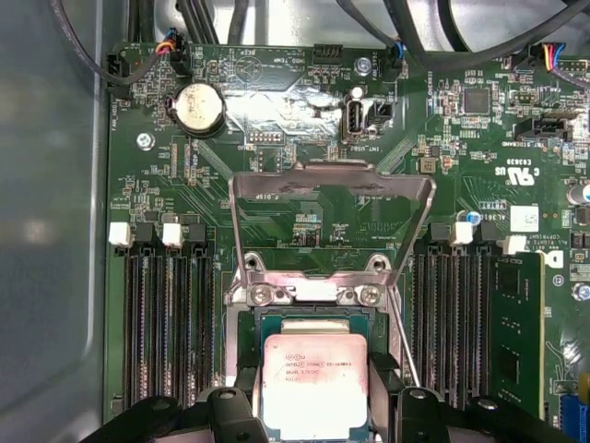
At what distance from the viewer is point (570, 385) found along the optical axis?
16.3 centimetres

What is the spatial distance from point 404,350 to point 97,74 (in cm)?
16.8

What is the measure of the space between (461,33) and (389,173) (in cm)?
8.3

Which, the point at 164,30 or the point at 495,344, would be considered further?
the point at 164,30

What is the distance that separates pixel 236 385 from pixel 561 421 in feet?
0.492

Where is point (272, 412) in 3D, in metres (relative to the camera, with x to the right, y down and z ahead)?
(-0.009, 0.076, 0.149)

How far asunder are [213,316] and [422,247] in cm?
9.6

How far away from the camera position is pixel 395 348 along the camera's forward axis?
0.160 meters

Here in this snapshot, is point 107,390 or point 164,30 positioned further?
point 164,30

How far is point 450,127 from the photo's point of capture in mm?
164

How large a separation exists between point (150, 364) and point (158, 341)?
0.033 ft

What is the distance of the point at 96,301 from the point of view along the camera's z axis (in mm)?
153

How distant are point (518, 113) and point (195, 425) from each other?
179mm

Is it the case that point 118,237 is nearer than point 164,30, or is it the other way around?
point 118,237

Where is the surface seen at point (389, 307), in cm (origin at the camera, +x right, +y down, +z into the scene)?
(4.2, 3.5, 16.0)

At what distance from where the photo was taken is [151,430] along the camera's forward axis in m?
0.090

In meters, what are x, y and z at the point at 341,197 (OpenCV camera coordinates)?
(0.021, -0.013, 0.161)

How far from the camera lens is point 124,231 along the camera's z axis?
141mm

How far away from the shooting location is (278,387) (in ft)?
0.493

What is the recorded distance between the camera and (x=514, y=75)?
0.165m

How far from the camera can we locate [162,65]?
0.524ft
